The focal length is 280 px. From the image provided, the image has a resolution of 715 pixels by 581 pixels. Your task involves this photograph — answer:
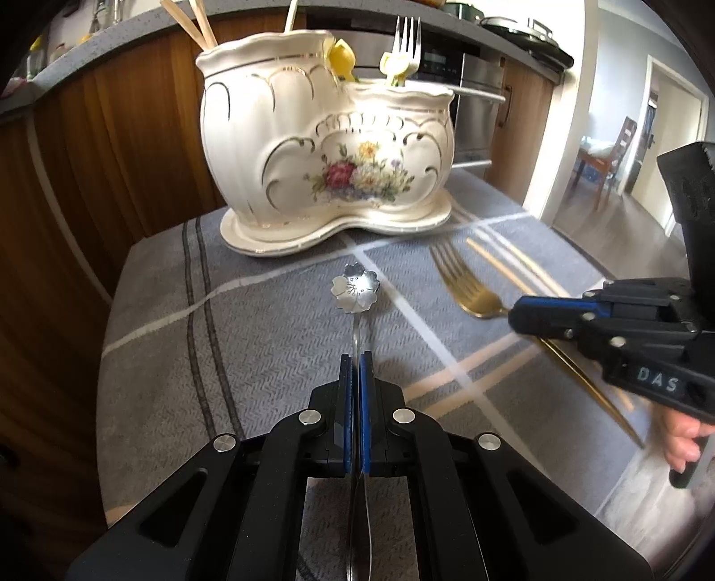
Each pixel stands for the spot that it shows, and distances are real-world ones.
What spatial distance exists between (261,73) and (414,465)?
17.0 centimetres

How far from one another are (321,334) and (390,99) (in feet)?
0.467

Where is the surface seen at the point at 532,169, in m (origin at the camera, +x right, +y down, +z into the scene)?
(0.770, -0.556, 0.948)

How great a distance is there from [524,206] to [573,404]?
50.07 inches

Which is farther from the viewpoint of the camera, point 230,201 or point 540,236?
point 540,236

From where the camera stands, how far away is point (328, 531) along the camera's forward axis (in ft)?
0.274

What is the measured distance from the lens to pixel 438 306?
0.558ft

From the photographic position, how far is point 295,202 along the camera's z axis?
15.7cm

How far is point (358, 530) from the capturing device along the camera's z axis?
8.4 cm

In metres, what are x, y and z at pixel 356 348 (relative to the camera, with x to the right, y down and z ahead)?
(-0.001, 0.029, 0.147)

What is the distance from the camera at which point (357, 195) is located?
175 mm

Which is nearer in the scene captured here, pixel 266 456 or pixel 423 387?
pixel 266 456

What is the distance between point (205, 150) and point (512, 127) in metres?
0.956

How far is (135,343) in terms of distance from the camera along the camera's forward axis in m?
0.140

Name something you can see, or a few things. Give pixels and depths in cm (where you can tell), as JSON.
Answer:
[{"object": "wooden chair", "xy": [612, 156]}, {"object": "grey worktop", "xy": [246, 6]}, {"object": "white floral ceramic holder", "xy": [325, 148], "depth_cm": 13.8}, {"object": "silver spoon", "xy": [356, 291], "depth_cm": 15.2}, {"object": "grey checked cloth", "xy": [250, 339], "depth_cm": 15.0}]

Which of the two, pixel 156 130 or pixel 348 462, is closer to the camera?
pixel 348 462

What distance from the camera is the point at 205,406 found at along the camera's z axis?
0.119 meters

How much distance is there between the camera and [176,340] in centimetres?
14.5
